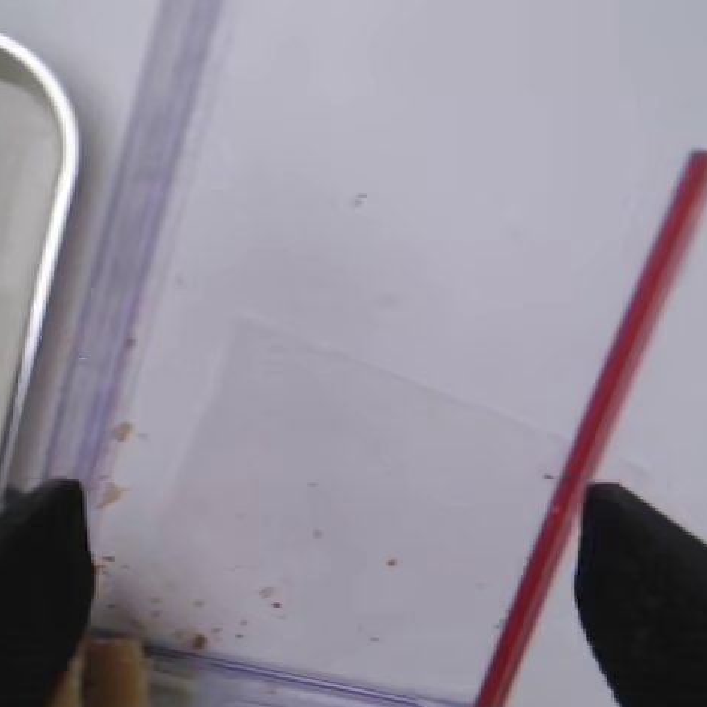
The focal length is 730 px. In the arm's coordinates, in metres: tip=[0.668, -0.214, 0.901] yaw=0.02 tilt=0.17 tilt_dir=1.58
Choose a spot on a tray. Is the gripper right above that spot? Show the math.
Tray: pixel (6, 202)
Where the gripper would land: (331, 354)
Offset right in the picture ≈ -0.100 m
Offset up in the picture ≈ 0.049 m
Picture right, in the arm's axes = (cos(yaw), sin(yaw)) = (cos(0.02), sin(0.02)) = (1.000, 0.020)
Picture up, in the arm's axes = (-sin(yaw), cos(yaw)) = (-0.020, 1.000)
Move = offset right * picture right + offset up * picture up = -0.100 * (1.000, 0.020) + 0.049 * (-0.020, 1.000) = (-0.101, 0.047) m
Goal = tip + move = (0.668, -0.214) + (-0.101, 0.047) = (0.567, -0.167) m
Length of the move = sqrt((-0.101)^2 + 0.047^2) = 0.111 m
Lined up (within 0.02 m)? 0.111 >= 0.02, so no
